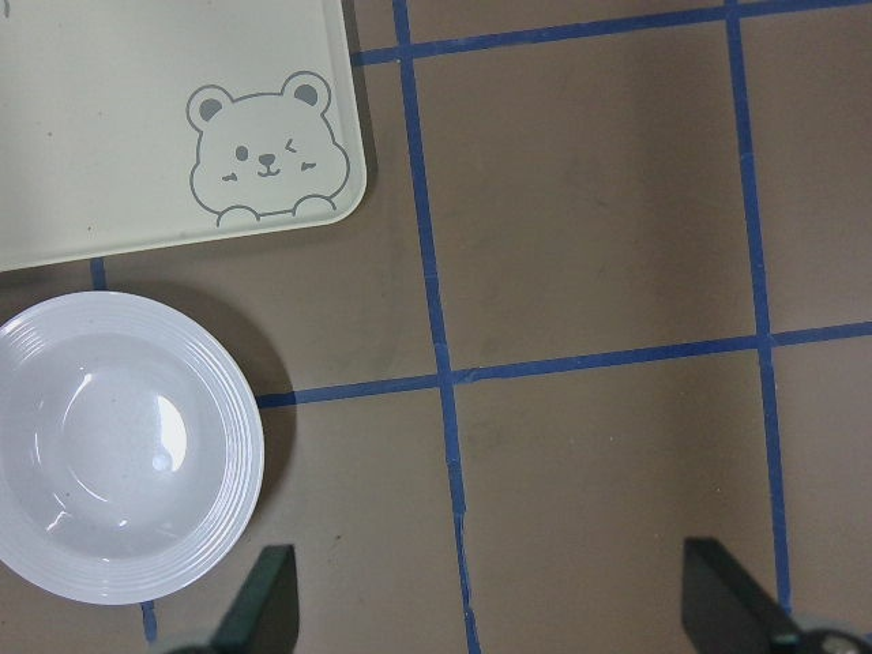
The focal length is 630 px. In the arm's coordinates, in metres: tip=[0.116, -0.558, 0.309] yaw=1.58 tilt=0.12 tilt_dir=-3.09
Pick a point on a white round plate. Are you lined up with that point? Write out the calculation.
White round plate: pixel (131, 436)
Where the gripper would land: (459, 406)
Error right in the image ≈ -0.245 m
Error up in the image ≈ -0.017 m
Image right, in the arm's axes = (cos(yaw), sin(yaw)) = (cos(1.58), sin(1.58)) = (-0.009, 1.000)
Image up, in the arm's axes = (-sin(yaw), cos(yaw)) = (-1.000, -0.009)
Move = error right × image right + error up × image up = -0.245 × (-0.009, 1.000) + (-0.017) × (-1.000, -0.009) = (0.019, -0.245) m
Target = tip + move = (0.116, -0.558) + (0.019, -0.245) = (0.135, -0.803) m
Distance to move = √(0.019² + (-0.245)²) = 0.246 m
Lined up (within 0.02 m)? 0.246 ≥ 0.02, so no
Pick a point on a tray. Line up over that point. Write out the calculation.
Tray: pixel (168, 121)
Where the gripper would land: (459, 406)
Error right in the image ≈ -0.206 m
Error up in the image ≈ 0.213 m
Image right, in the arm's axes = (cos(yaw), sin(yaw)) = (cos(1.58), sin(1.58)) = (-0.009, 1.000)
Image up, in the arm's axes = (-sin(yaw), cos(yaw)) = (-1.000, -0.009)
Move = error right × image right + error up × image up = -0.206 × (-0.009, 1.000) + 0.213 × (-1.000, -0.009) = (-0.211, -0.208) m
Target = tip + move = (0.116, -0.558) + (-0.211, -0.208) = (-0.095, -0.766) m
Distance to move = √((-0.211)² + (-0.208)²) = 0.296 m
Lined up before moving (within 0.02 m)? 0.296 ≥ 0.02, so no
